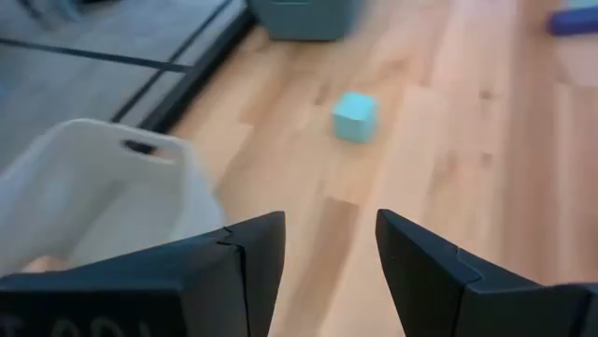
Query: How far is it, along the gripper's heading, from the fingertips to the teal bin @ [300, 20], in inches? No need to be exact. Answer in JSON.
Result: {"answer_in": 11}
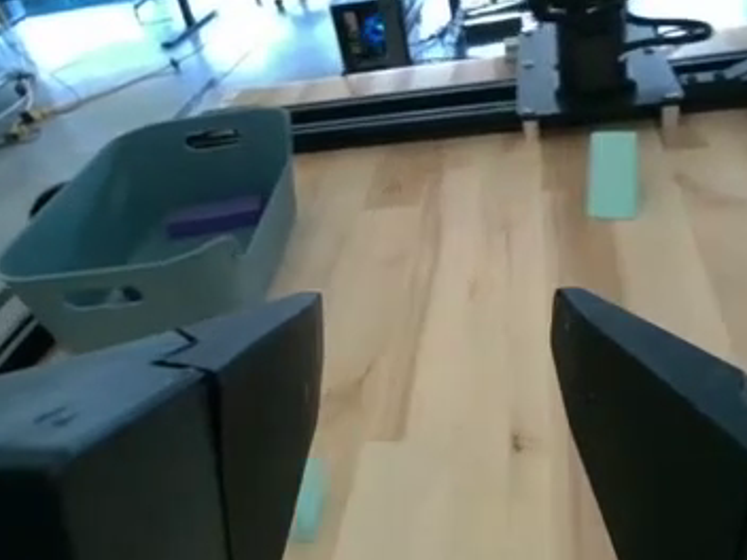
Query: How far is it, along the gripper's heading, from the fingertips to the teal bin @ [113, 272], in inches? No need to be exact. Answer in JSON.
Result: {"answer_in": 9}
